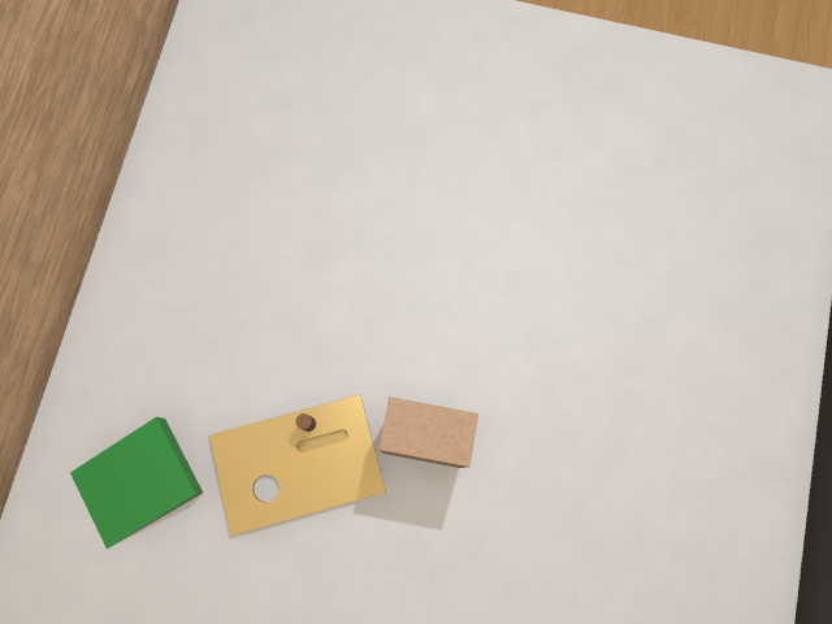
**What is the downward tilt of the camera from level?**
78°

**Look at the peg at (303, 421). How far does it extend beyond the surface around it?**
0.050 m

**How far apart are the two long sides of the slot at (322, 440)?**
0.015 m

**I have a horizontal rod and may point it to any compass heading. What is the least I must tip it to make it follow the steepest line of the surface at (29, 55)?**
90°

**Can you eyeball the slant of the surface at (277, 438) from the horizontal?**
0°

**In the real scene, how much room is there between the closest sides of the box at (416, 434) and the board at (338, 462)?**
0.009 m

